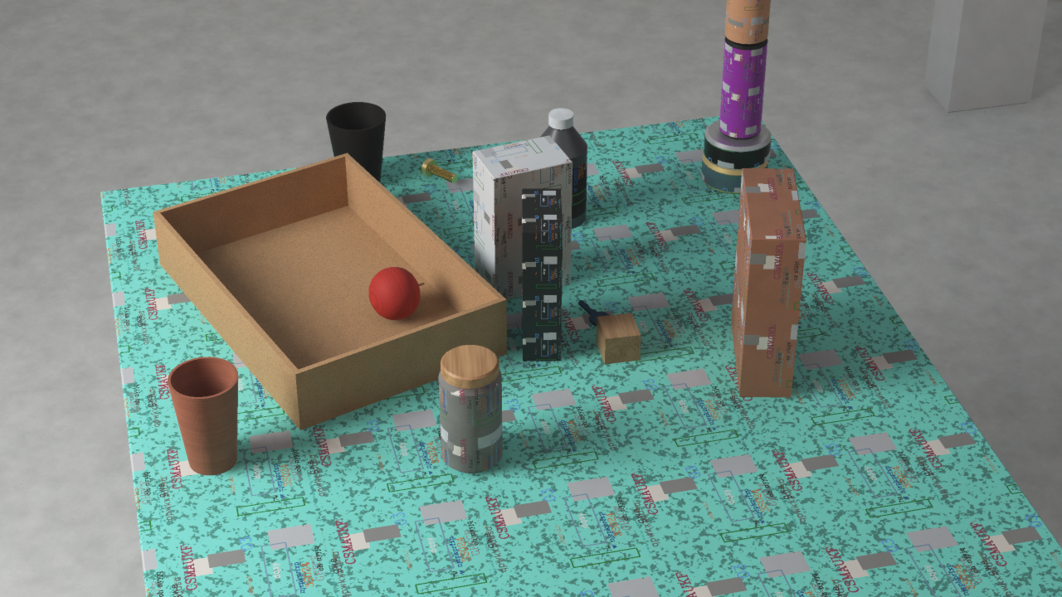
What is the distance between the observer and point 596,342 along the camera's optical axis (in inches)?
85.58

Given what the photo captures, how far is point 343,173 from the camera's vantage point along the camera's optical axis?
2385mm

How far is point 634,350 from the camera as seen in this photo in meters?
2.139

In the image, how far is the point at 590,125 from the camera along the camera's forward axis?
13.336 ft

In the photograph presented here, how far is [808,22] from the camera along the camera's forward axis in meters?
4.466

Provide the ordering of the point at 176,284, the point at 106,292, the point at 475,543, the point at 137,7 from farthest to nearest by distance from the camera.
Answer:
1. the point at 137,7
2. the point at 106,292
3. the point at 176,284
4. the point at 475,543

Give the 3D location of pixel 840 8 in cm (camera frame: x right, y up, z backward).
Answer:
(73.4, 68.9, -452.8)

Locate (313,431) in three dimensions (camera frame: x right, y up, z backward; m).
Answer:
(-0.233, -0.143, -2.043)

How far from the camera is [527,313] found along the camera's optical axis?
6.918ft

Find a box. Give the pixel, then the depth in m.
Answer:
(505, 206), 2.173 m

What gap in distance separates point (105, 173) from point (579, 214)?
179.8 centimetres

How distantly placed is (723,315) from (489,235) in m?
0.289

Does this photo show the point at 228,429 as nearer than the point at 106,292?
Yes

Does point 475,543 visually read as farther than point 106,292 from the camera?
No

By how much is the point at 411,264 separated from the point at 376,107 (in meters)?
0.252

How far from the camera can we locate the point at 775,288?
200.9cm

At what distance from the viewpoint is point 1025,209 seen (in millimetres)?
3788

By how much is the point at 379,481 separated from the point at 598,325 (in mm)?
334
